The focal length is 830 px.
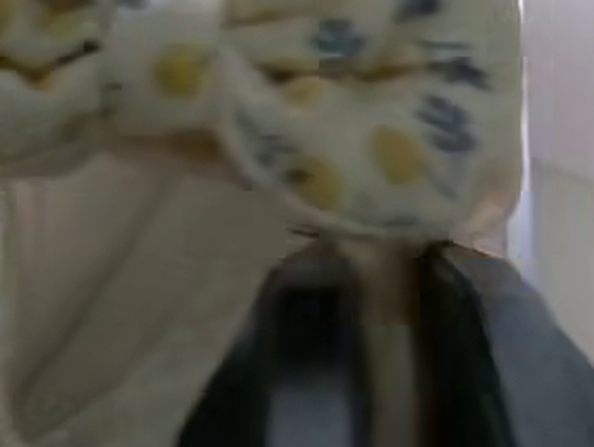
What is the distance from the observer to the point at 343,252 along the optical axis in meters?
0.087

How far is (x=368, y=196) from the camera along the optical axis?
8.0 centimetres

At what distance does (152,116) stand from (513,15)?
0.038 metres

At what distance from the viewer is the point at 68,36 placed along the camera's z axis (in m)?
0.079

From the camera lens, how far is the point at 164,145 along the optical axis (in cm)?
8.5

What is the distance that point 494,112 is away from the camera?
82 mm

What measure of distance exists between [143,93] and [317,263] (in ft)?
0.081

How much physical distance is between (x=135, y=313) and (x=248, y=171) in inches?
2.25

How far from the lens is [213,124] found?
8.2 cm

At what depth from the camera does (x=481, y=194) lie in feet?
0.267

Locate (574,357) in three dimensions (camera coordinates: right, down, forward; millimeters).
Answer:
(25, 12, 73)

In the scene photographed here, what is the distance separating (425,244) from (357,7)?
0.026 metres

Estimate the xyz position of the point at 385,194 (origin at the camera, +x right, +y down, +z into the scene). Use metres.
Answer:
(0.008, -0.003, 0.080)

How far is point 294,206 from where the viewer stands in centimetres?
8.1

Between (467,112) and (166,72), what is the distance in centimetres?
2.9

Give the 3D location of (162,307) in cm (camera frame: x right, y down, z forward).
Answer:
(-2.1, 1.3, 13.1)

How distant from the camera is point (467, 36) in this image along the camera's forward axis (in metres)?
0.082
